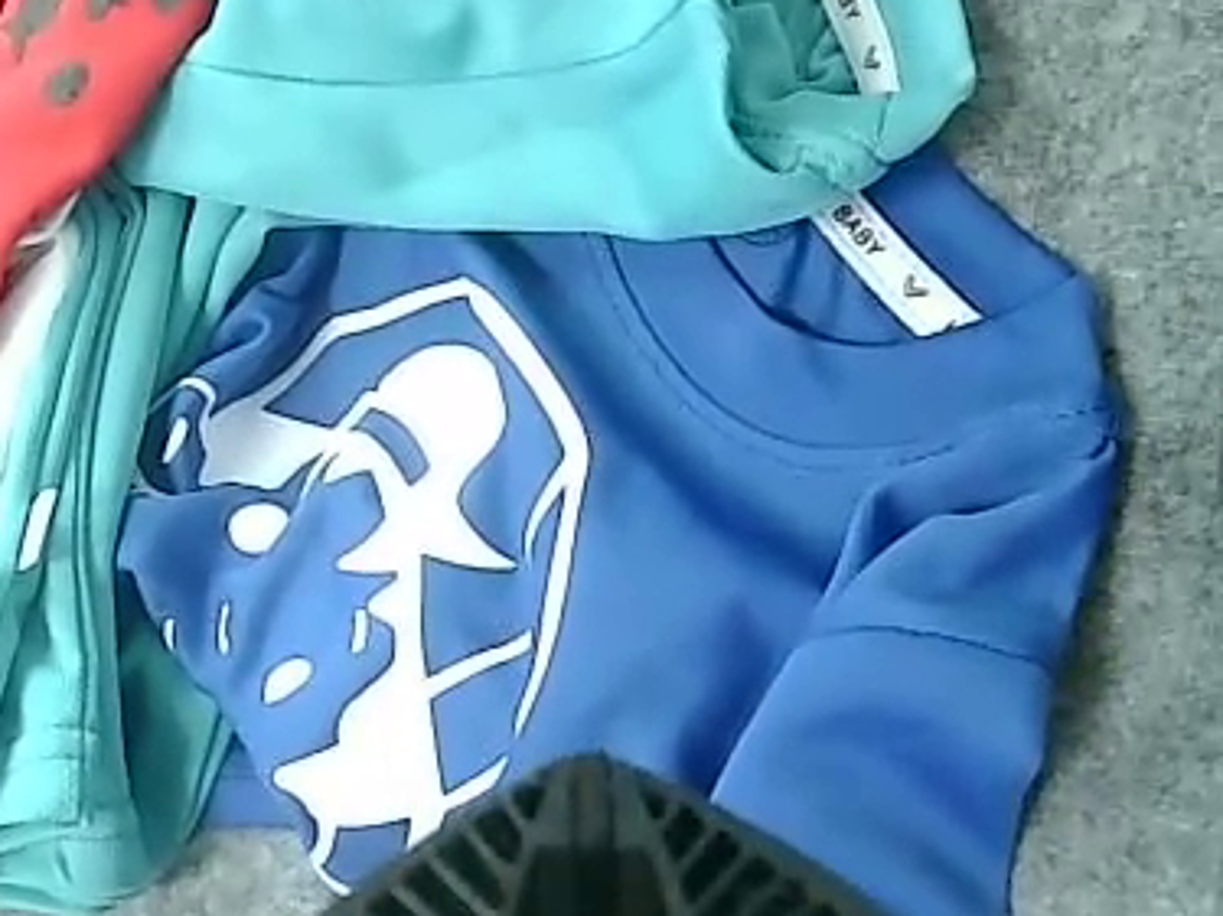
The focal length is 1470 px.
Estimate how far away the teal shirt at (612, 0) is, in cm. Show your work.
True size ≈ 13.9 cm
Edges: (223, 0), (957, 0)
Apparent size = 957 - 223 = 734 px
Distance from the camera = focal length × true size / apparent size = 1470 × 13.9 / 734 = 27.8 cm
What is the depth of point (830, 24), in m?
0.29
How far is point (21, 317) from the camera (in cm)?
28.8
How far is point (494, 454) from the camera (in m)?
0.29
